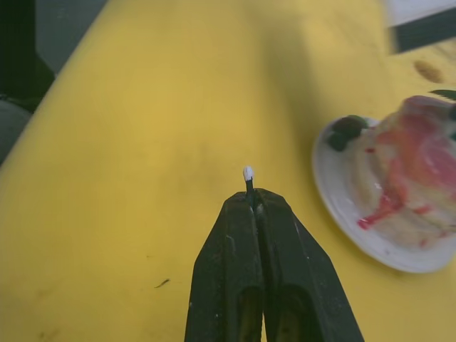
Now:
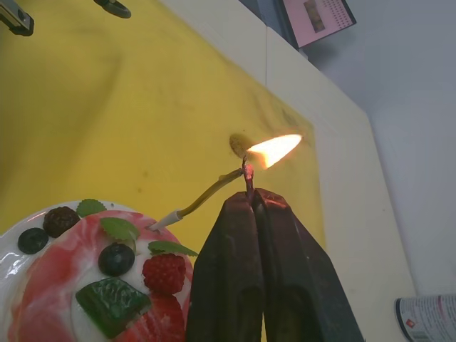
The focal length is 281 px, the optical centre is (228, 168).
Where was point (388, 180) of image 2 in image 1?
out of view
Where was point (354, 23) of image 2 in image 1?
out of view
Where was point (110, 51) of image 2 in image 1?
[309, 18]
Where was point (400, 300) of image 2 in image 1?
out of view
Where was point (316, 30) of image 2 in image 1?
out of view
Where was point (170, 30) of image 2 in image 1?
out of view
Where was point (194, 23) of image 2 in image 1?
out of view
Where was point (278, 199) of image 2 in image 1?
on the gripper
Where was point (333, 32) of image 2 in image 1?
out of view
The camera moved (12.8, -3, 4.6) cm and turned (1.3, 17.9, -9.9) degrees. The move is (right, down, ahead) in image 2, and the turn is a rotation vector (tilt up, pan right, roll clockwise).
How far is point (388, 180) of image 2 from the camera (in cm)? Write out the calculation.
Match in image 1: out of view, so can't triangulate
Depth by eye ≈ 66.8 cm
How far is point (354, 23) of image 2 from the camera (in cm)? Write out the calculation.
Match in image 1: out of view, so can't triangulate
Depth by eye ≈ 89.5 cm
